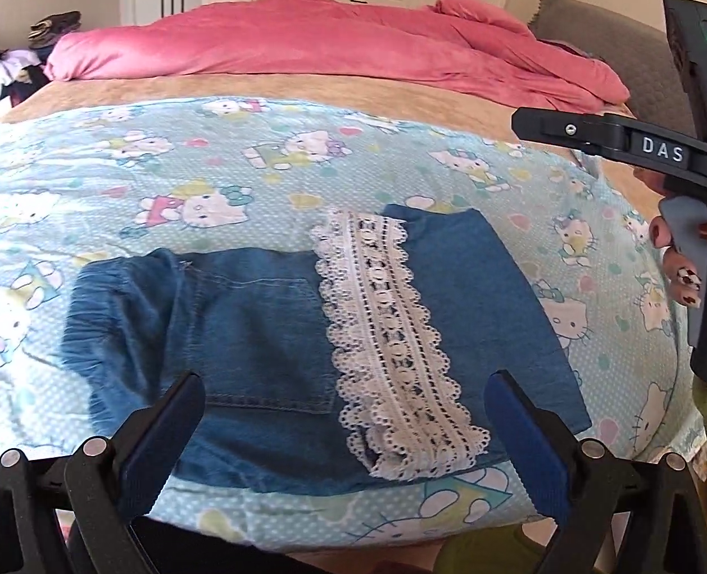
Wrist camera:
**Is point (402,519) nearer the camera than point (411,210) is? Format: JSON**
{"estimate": true}

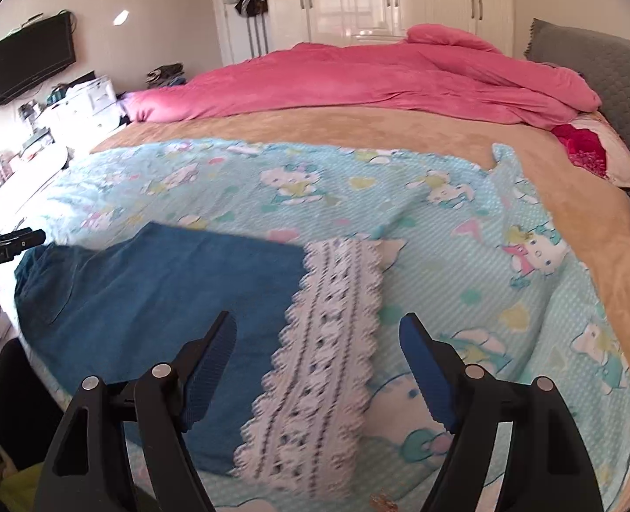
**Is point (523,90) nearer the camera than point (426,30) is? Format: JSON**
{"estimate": true}

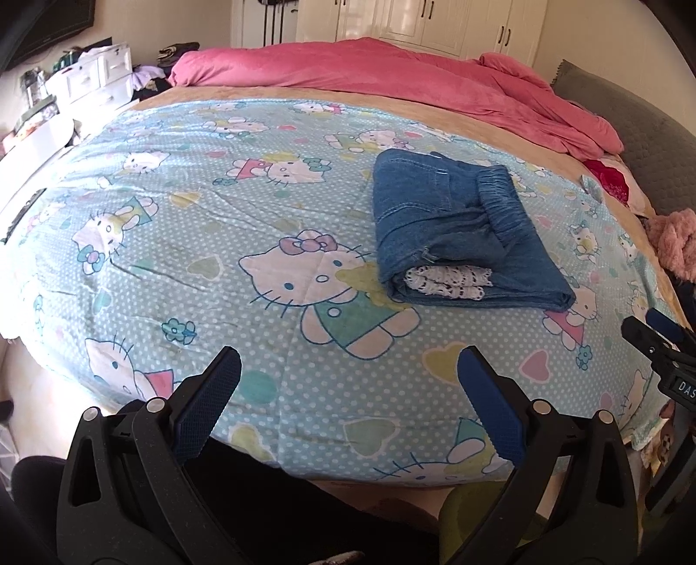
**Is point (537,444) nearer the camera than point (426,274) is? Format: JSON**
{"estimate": true}

